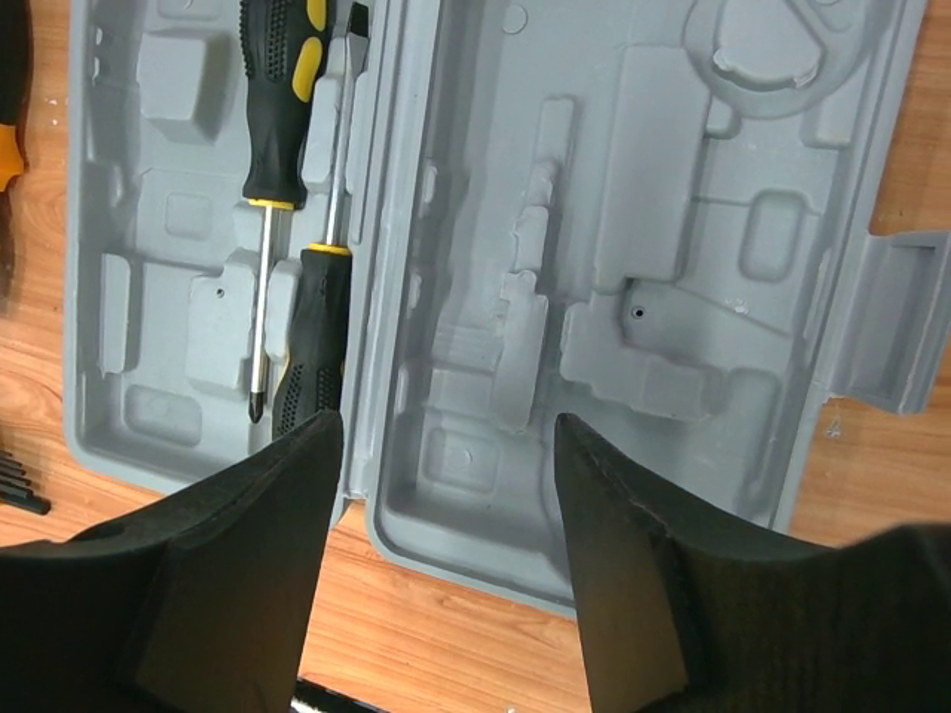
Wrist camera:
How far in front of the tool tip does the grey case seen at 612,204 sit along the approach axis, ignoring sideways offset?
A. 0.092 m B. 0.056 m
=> B
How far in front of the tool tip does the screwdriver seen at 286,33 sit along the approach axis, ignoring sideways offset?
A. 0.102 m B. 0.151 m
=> A
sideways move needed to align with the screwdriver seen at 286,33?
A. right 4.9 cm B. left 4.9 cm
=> B
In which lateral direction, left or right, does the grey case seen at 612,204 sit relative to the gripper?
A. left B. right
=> B
